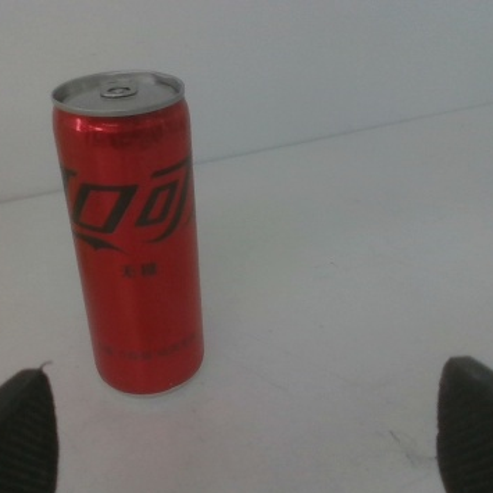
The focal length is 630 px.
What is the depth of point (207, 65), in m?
0.56
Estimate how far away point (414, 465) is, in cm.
27.7
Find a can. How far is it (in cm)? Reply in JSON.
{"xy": [128, 231], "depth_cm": 25.8}
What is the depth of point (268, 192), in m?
0.54
